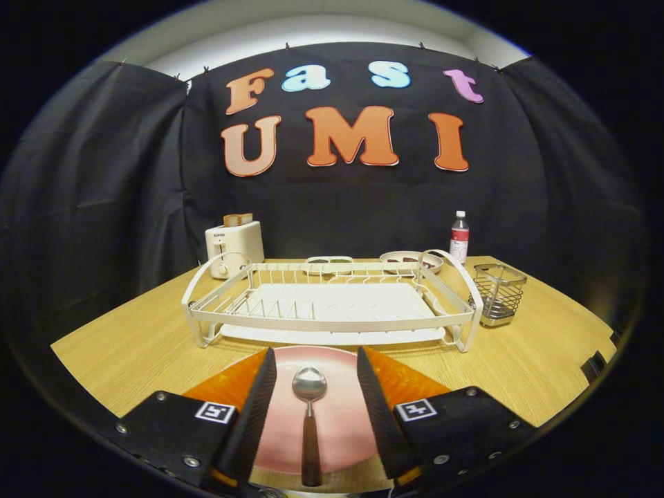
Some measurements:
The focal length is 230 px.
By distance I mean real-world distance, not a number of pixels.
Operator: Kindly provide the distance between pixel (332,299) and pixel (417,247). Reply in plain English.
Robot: From pixel (332,299) to pixel (417,247) it is 0.528 m.
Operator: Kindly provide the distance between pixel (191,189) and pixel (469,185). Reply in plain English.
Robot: From pixel (191,189) to pixel (469,185) it is 1.174 m.
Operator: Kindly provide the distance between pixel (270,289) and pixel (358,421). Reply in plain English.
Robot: From pixel (270,289) to pixel (358,421) it is 0.387 m.
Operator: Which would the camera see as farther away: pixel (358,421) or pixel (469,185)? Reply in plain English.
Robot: From the camera's viewpoint, the farther of pixel (358,421) and pixel (469,185) is pixel (469,185).
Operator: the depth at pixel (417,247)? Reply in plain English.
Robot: Pixel (417,247) is at a depth of 0.837 m.
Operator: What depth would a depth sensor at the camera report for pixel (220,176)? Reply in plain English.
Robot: The picture puts pixel (220,176) at a depth of 0.851 m.
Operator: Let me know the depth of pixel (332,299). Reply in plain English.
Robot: The distance between the lens and pixel (332,299) is 0.444 m.
